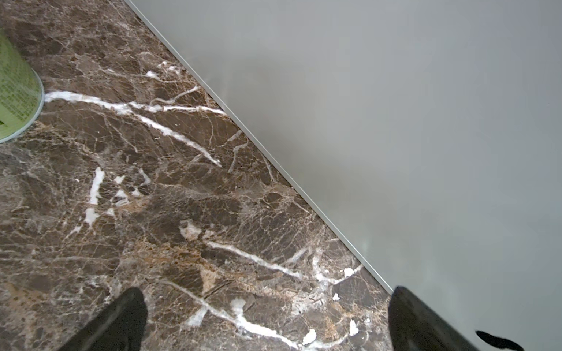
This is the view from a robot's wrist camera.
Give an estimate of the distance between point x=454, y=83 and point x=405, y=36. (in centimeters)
2.3 centimetres
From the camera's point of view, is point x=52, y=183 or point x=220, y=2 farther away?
point x=52, y=183
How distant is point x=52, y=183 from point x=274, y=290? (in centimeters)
17.7 centimetres
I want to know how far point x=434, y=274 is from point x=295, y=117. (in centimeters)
13.0 centimetres
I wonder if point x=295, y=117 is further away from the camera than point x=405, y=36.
yes
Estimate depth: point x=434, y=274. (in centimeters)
16.7 centimetres
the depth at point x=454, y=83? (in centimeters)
9.1 centimetres
